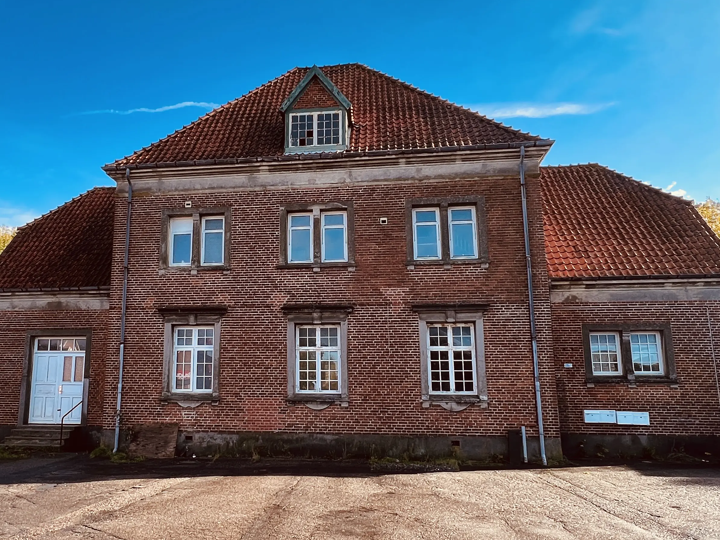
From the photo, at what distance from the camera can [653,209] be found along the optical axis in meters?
18.8

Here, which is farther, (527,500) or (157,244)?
(157,244)

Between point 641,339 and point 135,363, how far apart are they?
13274 millimetres

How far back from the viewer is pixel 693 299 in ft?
54.0

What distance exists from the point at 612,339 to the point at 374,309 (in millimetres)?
6308

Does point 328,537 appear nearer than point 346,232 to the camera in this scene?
Yes

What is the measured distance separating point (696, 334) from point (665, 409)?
2091 millimetres

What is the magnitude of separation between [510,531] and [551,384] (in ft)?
25.0

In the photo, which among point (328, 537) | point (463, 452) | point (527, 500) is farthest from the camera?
point (463, 452)

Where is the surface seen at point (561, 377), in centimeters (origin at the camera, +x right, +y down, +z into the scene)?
(506, 277, 1598)

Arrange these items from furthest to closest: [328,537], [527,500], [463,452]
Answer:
[463,452] > [527,500] > [328,537]

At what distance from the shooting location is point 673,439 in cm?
1584

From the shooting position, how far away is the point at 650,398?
630 inches

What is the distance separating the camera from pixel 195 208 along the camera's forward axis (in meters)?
15.8

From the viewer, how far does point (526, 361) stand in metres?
15.0

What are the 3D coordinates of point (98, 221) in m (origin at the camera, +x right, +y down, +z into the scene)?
(-8.82, -1.66, 18.78)

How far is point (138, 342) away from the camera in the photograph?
49.5 ft

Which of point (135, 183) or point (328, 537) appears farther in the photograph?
point (135, 183)

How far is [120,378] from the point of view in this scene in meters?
14.8

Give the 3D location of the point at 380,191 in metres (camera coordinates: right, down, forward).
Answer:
(0.47, -2.08, 15.78)

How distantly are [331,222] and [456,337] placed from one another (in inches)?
172

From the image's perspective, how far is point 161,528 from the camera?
736 centimetres

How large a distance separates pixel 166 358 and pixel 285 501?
7.04 m
